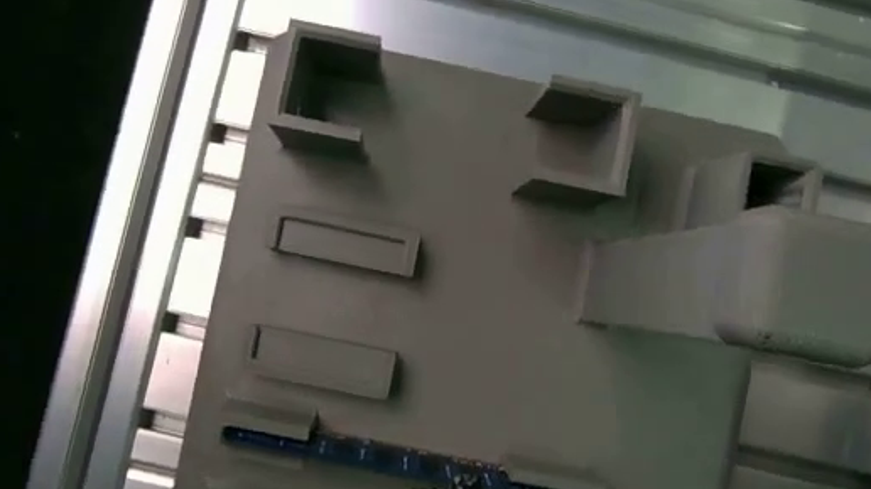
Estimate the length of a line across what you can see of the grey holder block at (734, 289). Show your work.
Real span ≈ 2.8 cm
Edge pixels: (725, 342), (748, 210)
Apparent span = sqrt((748 - 725)^2 + (342 - 210)^2) = 134 px
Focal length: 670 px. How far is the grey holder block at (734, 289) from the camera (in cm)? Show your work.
Distance = focal length * real span / apparent span = 670 * 2.8 / 134 = 14.0 cm
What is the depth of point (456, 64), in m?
0.27
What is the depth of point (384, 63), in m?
0.27
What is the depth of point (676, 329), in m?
0.17
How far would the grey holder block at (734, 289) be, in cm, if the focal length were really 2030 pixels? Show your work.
Distance = focal length * real span / apparent span = 2030 * 2.8 / 134 = 42.4 cm
